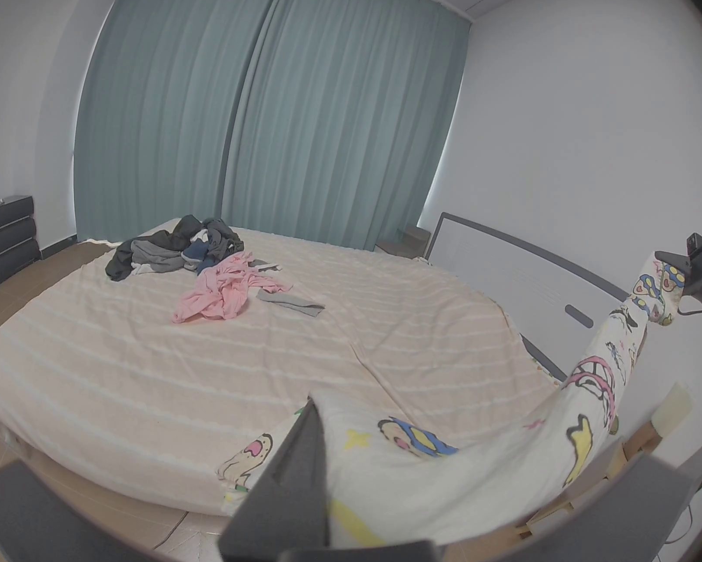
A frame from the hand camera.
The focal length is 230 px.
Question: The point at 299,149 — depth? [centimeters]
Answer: 151.2 cm

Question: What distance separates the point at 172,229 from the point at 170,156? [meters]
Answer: 0.792 m

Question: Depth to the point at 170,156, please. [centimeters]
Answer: 128.1 cm

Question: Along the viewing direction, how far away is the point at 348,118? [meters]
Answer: 1.500 m

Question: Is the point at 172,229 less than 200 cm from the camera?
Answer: yes

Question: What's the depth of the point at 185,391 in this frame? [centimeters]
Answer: 33.8 cm

